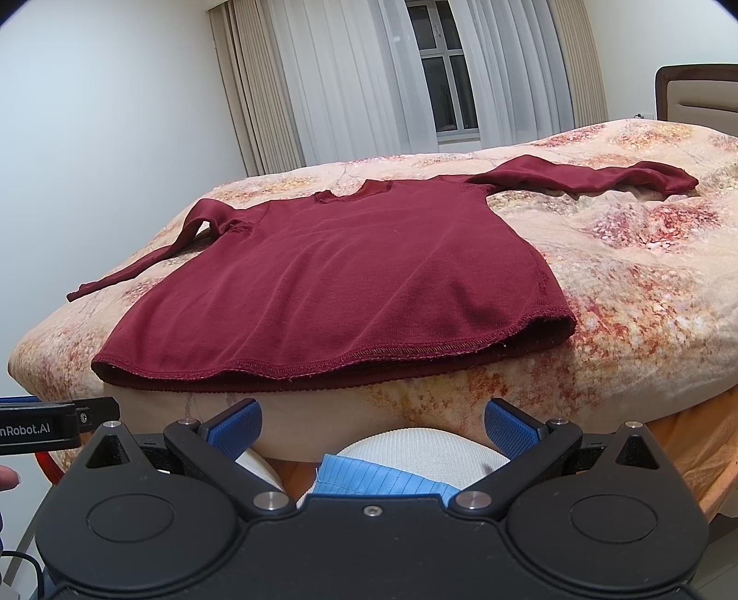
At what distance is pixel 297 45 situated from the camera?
2.181 m

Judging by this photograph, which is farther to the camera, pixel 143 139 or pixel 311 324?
pixel 143 139

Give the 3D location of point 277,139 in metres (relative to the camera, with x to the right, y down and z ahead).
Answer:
(-0.816, -1.513, 2.592)

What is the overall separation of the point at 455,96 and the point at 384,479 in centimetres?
367.0

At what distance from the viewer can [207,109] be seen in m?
2.125

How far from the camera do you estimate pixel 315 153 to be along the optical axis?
8.784ft

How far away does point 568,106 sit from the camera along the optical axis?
7.153ft

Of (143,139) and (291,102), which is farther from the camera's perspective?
(291,102)

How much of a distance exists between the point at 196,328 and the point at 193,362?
0.123ft

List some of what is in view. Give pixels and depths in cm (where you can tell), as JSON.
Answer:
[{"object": "white ribbed cloth", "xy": [415, 445], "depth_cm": 18.6}, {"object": "floral peach-and-pink quilted bedspread", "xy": [622, 295], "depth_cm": 19.2}, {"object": "light blue striped cloth", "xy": [373, 475], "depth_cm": 15.5}, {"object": "brown headboard", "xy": [696, 96]}]

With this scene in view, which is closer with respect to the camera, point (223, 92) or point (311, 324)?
point (311, 324)

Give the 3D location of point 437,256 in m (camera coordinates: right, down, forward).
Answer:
(0.045, -0.042, 0.237)

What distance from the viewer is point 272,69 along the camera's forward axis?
7.476 feet

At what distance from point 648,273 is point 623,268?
0.024 metres

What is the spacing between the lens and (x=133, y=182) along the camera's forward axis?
1.499 m

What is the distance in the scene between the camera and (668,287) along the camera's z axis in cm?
18.8

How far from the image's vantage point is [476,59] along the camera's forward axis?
211.8 cm

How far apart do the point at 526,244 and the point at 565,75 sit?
3061 millimetres
